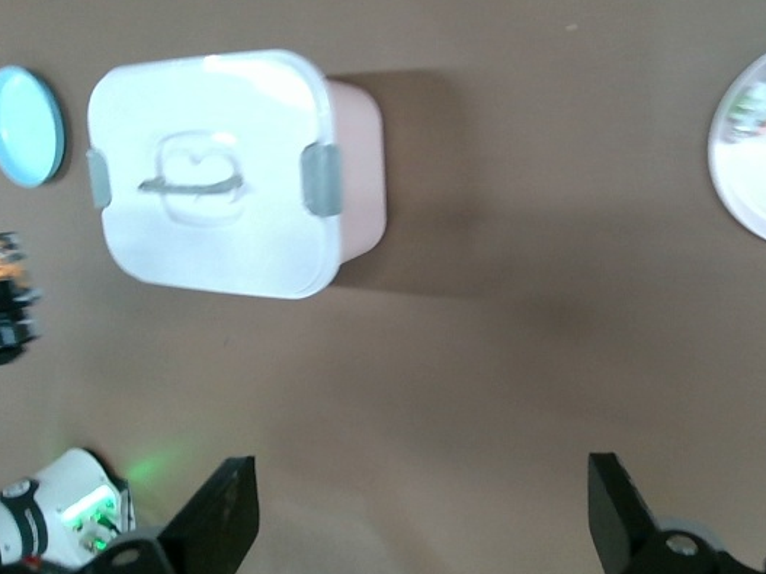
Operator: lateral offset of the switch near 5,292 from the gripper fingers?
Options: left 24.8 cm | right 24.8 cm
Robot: left 24.8 cm
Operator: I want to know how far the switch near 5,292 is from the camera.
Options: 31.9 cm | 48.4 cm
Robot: 31.9 cm
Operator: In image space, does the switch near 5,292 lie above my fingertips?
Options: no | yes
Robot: yes
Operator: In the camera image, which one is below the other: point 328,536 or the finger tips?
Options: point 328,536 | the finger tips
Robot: point 328,536
